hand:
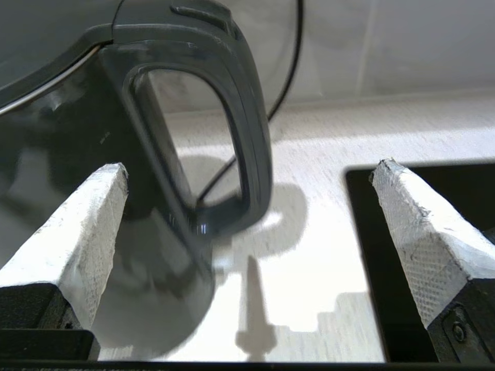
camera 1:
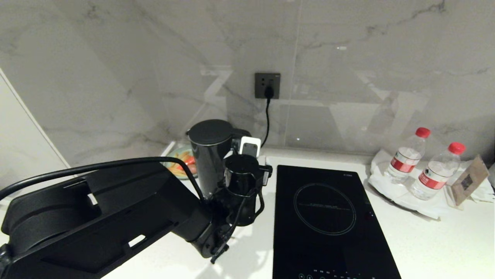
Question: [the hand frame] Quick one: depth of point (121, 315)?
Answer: approximately 20.7 cm

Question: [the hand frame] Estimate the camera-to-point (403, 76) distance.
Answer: approximately 37.6 cm

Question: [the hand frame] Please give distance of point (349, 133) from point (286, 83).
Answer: approximately 10.3 cm

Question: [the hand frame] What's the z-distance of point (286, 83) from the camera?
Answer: approximately 36.6 cm

